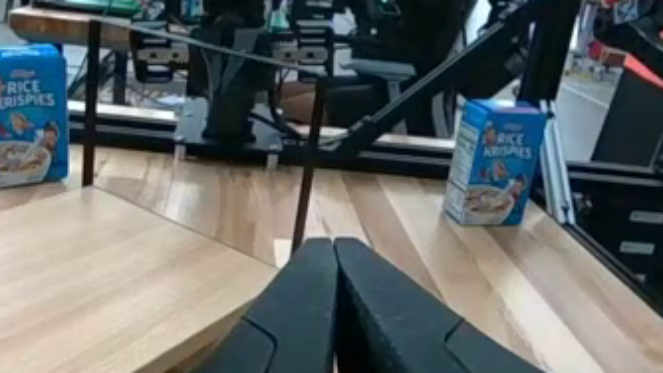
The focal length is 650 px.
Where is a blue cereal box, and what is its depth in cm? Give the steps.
Position in the image: (22, 92)
Opposite edges: (18, 45), (29, 184)
Size in the image = √((29 - 18)² + (184 - 45)²) = 139 px
Physical size ≈ 13.3 cm
Distance = focal length × physical size / size in the image = 650 × 13.3 / 139 = 62.2 cm
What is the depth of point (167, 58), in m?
0.604
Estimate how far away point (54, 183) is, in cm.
63.5
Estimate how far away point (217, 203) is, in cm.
63.7
